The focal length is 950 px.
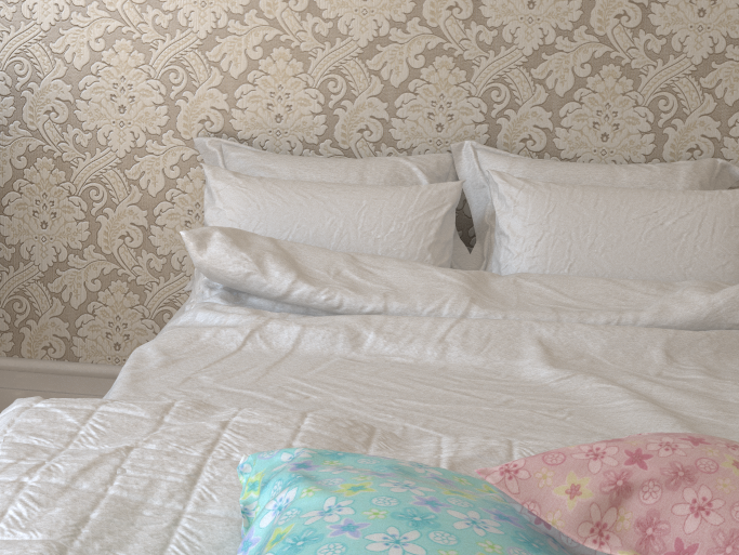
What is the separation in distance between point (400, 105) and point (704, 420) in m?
1.05

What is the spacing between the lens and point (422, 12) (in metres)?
2.10

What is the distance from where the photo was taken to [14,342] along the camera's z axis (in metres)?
2.35

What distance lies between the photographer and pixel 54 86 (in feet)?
7.16

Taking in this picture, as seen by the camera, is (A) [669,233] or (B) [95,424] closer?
(B) [95,424]

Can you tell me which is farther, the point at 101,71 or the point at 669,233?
the point at 101,71

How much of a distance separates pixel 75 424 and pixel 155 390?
0.28m

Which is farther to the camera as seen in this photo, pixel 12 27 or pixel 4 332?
pixel 4 332

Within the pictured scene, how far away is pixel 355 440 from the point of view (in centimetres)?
111

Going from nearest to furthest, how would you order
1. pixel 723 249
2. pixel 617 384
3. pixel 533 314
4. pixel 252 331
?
pixel 617 384
pixel 252 331
pixel 533 314
pixel 723 249

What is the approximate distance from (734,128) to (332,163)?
0.90 meters

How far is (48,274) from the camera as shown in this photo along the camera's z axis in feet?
7.55

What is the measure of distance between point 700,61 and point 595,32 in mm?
238

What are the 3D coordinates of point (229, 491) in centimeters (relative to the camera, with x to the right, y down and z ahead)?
(-14, 21, 99)

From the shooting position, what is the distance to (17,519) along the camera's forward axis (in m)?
0.93

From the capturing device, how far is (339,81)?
7.05 feet

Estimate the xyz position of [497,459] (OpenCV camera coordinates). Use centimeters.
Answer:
(14, 20, 110)

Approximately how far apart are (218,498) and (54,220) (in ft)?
4.80

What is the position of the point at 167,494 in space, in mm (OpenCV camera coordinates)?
(-202, 214, 980)

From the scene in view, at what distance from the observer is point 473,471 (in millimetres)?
1071

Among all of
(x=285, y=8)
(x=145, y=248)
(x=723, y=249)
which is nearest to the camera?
(x=723, y=249)

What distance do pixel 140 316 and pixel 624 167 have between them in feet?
3.87

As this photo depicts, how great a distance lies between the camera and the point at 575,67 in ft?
6.94
